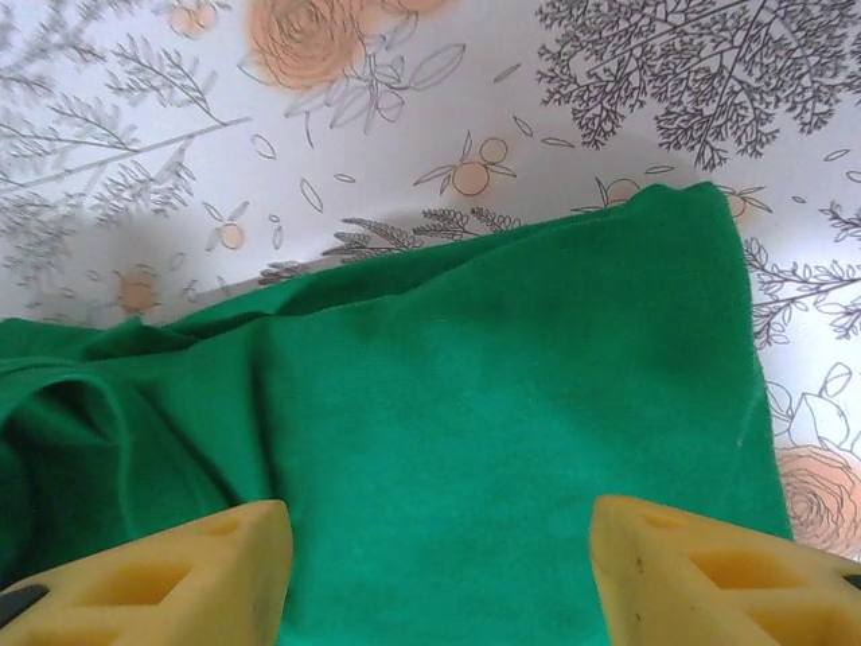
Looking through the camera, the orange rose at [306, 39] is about 174 millimetres away.
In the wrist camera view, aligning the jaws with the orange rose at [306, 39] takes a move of 43 millimetres to the left and 84 millimetres up.
